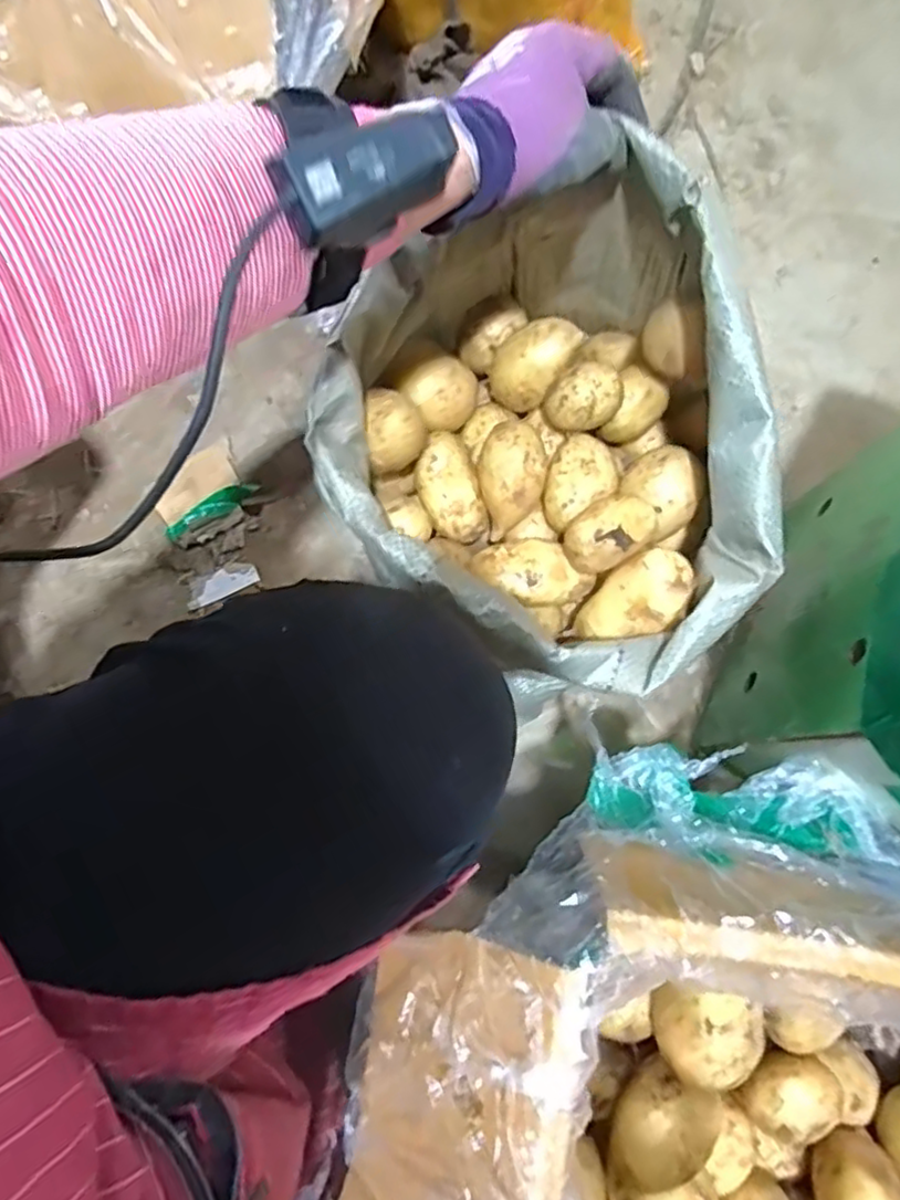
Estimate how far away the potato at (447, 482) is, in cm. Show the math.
Edges: (432, 435), (467, 545)
Physical size ≈ 8.4 cm
Size in the image = √((467 − 432)² + (545 − 435)²) = 115 px
Focal length ≈ 710 px
Distance = focal length × physical size / size in the image = 710 × 8.4 / 115 = 51.9 cm
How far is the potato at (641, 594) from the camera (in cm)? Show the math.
Edges: (572, 635), (692, 566)
Physical size ≈ 9.5 cm
Size in the image = √((692 − 572)² + (635 − 566)²) = 138 px
Distance = focal length × physical size / size in the image = 710 × 9.5 / 138 = 48.9 cm
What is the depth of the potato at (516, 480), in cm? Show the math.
Edges: (502, 422), (523, 520)
Physical size ≈ 7.1 cm
Size in the image = √((523 − 502)² + (520 − 422)²) = 100 px
Distance = focal length × physical size / size in the image = 710 × 7.1 / 100 = 50.4 cm
